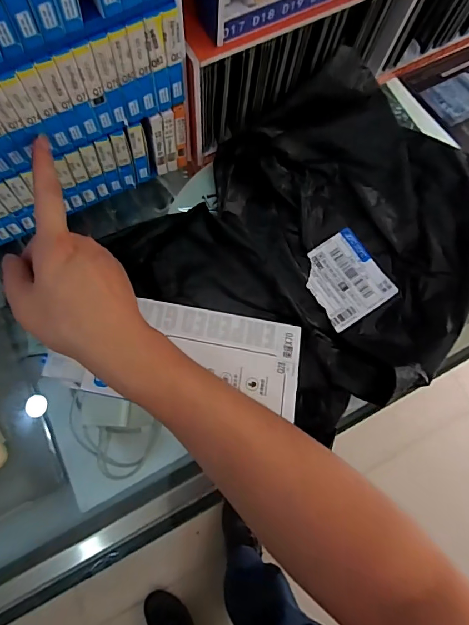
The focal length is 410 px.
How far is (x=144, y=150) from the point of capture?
364 millimetres

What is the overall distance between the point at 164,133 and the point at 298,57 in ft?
0.454

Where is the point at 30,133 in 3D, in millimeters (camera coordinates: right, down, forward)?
(-149, -130, 272)

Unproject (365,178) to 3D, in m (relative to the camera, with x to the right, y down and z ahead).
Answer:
(0.131, -0.138, 0.422)

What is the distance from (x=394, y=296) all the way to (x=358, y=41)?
0.791ft

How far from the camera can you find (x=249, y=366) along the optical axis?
1.203ft

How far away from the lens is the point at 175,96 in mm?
317

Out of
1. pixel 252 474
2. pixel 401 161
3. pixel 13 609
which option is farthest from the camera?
pixel 401 161

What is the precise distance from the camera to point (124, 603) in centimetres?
126.1

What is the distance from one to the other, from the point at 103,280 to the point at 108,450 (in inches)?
16.42

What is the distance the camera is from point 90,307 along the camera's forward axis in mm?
257

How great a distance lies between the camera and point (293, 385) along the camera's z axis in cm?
36.7

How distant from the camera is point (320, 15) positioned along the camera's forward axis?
0.315 metres

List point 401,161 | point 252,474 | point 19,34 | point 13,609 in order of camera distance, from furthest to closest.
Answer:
point 401,161 → point 13,609 → point 252,474 → point 19,34

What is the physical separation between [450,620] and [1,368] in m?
0.595

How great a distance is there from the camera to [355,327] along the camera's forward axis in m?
0.392

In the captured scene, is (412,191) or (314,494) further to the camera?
(412,191)

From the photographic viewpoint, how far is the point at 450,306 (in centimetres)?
37.7

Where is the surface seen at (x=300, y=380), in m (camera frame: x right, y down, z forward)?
(0.053, 0.055, 0.370)

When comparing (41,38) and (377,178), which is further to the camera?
(377,178)

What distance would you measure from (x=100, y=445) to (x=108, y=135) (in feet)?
1.496

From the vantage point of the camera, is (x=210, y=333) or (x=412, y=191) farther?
(x=412, y=191)

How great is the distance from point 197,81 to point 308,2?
10.3 cm
